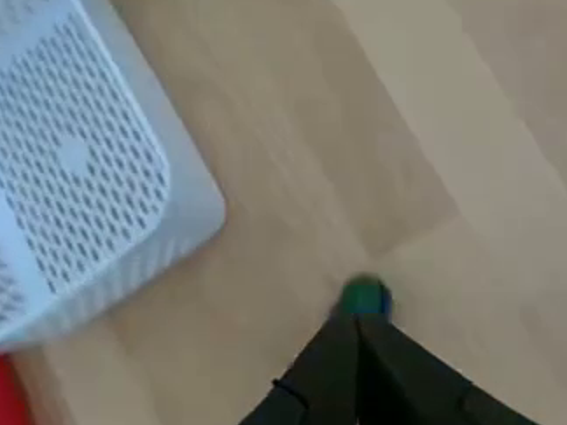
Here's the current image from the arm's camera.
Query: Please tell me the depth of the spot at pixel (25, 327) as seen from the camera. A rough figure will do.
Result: 9 in
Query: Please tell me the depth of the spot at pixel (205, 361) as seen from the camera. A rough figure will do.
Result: 11 in
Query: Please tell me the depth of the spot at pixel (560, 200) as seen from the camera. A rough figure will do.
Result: 10 in
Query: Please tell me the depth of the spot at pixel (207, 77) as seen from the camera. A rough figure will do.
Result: 12 in
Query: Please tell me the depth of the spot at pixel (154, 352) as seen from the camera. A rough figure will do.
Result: 11 in
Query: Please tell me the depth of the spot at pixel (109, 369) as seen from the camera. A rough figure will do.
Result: 12 in
